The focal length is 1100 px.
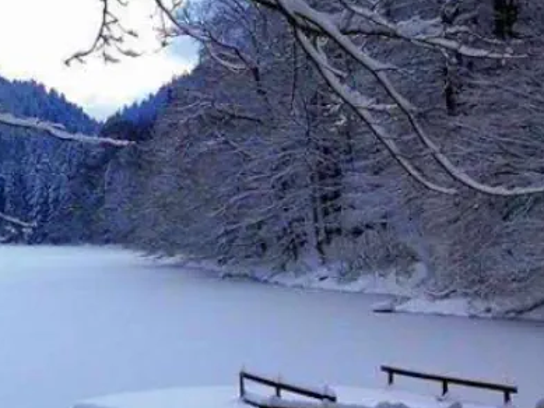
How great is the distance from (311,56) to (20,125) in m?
0.99

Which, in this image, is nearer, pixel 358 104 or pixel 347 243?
pixel 358 104

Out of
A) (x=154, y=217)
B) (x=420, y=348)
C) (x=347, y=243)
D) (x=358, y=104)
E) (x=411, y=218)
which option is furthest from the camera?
(x=154, y=217)

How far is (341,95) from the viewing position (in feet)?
11.1

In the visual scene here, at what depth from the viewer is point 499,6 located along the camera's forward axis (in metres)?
24.4

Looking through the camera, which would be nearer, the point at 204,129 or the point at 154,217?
the point at 204,129

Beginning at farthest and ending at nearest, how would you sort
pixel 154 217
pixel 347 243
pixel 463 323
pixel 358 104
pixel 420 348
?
pixel 154 217 → pixel 347 243 → pixel 463 323 → pixel 420 348 → pixel 358 104

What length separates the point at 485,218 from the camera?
2365cm

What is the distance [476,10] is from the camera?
24326mm

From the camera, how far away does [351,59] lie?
3562mm

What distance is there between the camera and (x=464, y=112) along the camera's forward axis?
24.4m

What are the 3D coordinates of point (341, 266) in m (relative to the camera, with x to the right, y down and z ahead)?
(1.96, 1.78, 32.63)

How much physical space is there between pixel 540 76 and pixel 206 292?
13.0 meters

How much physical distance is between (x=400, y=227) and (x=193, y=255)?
16.9 meters

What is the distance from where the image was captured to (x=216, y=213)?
37.0 meters

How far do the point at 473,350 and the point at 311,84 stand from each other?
38.5 ft

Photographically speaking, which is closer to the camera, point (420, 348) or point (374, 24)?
point (374, 24)

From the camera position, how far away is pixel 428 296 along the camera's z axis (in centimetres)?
2535

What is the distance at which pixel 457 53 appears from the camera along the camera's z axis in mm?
3590

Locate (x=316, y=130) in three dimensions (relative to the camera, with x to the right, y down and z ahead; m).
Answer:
(1.17, -2.00, 30.34)

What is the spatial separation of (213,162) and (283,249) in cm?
437

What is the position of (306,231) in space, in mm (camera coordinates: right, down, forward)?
(1035, 837, 34968)

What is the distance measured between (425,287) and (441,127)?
13.9 ft
